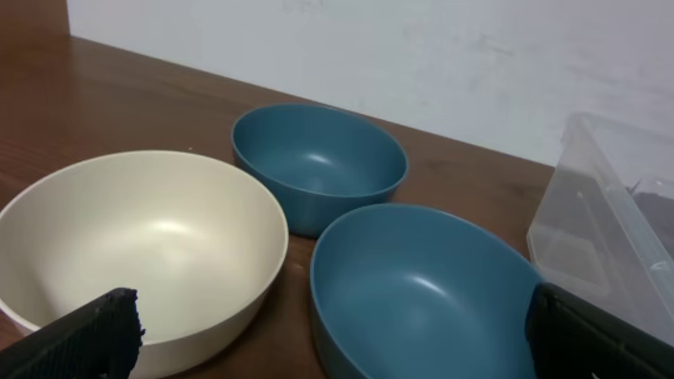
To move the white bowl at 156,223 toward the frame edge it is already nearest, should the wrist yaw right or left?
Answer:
Right
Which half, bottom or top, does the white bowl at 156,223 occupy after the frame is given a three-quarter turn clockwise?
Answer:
Bottom
